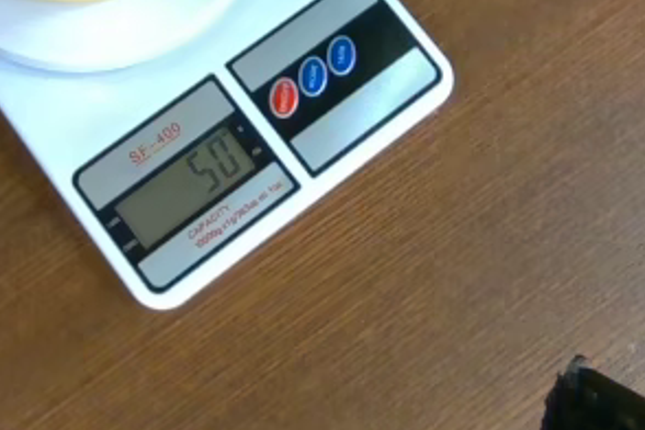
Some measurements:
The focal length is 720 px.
What's the overall length of the display?
1: 184 mm
2: 97 mm
3: 349 mm
4: 51 mm
=> 4: 51 mm
Quick check: width of the display?
1: 2 mm
2: 10 mm
3: 21 mm
4: 4 mm
=> 3: 21 mm
What's the depth of the white scale in this frame?
1: 276 mm
2: 486 mm
=> 1: 276 mm
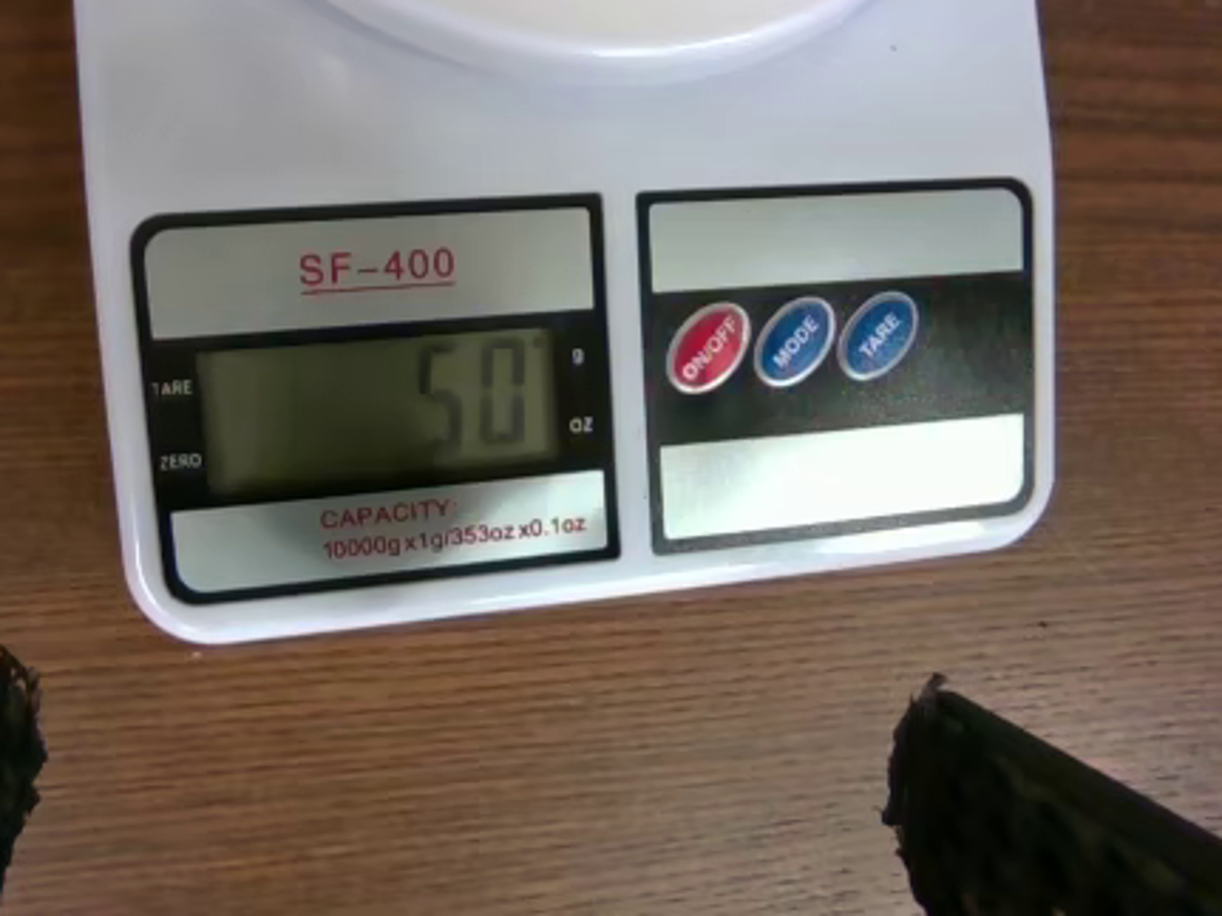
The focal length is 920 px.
What's the depth of the scale in this frame?
1: 140 mm
2: 237 mm
=> 1: 140 mm
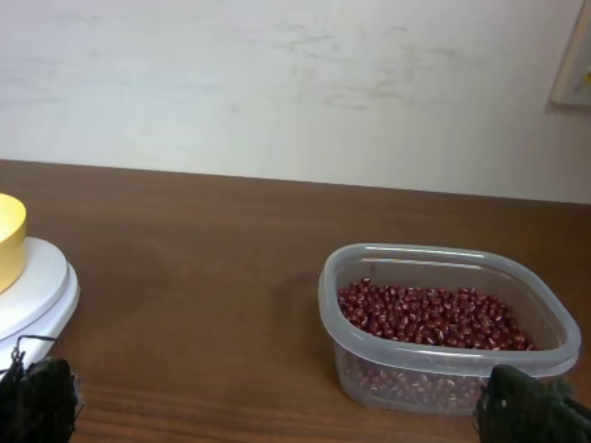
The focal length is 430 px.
What's the depth of the bowl at <401, 376> in this frame?
1: 69 mm
2: 262 mm
3: 135 mm
4: 36 mm
=> 2: 262 mm
